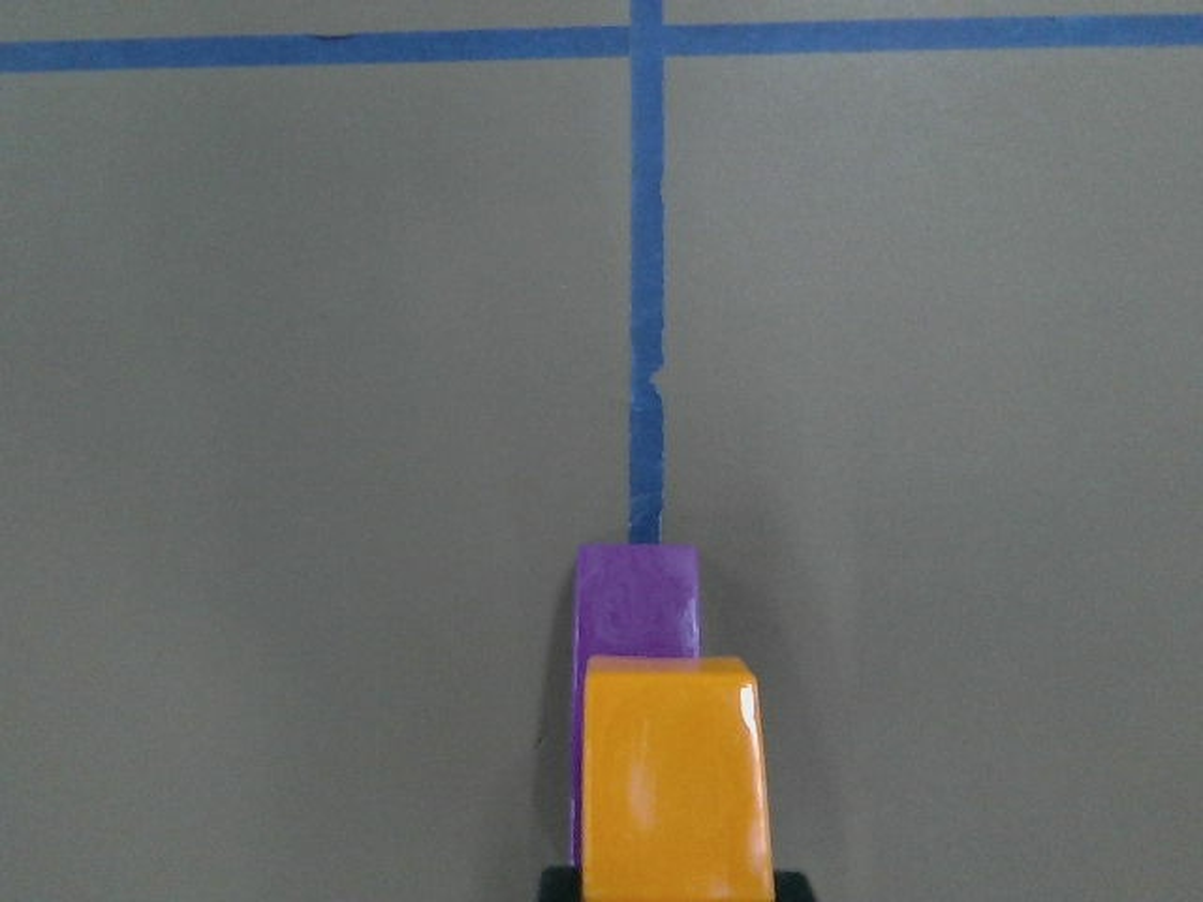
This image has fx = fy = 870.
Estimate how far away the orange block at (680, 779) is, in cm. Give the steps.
Physical size ≈ 3.3 cm
Edge pixels: (583, 779), (764, 779)
Apparent size = 764 - 583 = 181 px
Distance from the camera = focal length * physical size / apparent size = 870 * 3.3 / 181 = 15.9 cm
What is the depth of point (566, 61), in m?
0.262
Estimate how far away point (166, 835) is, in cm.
24.0
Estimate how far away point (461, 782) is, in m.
0.239
